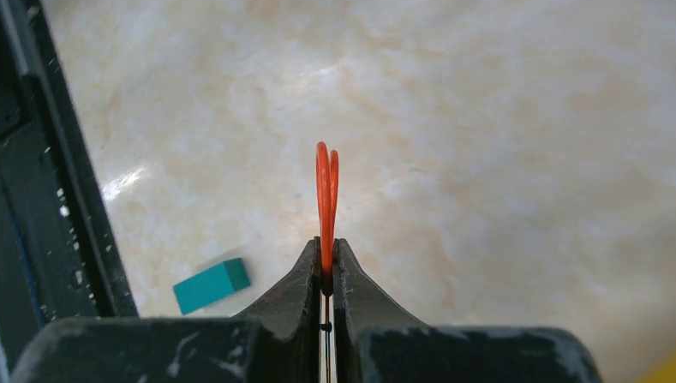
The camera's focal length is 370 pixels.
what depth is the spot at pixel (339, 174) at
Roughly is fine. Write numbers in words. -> twenty-eight centimetres
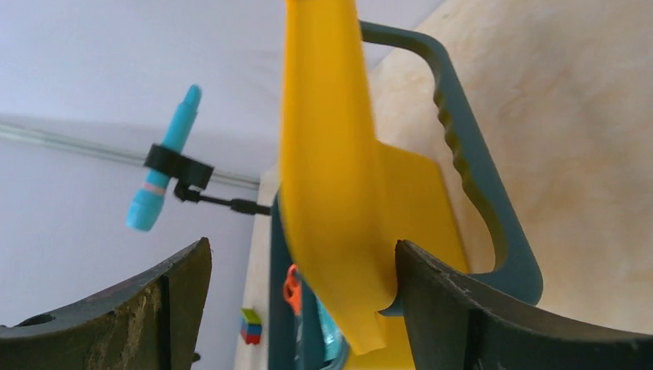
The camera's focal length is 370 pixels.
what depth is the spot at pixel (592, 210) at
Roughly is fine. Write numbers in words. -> twenty-four centimetres
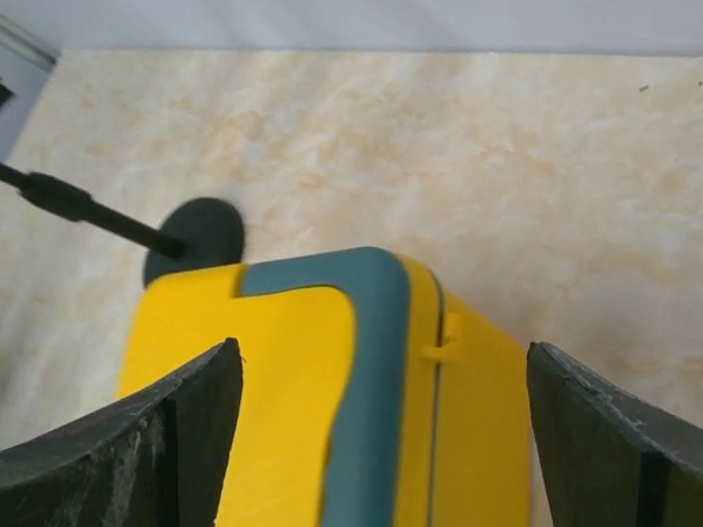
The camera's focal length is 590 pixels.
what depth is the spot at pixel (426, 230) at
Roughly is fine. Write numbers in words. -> forty centimetres
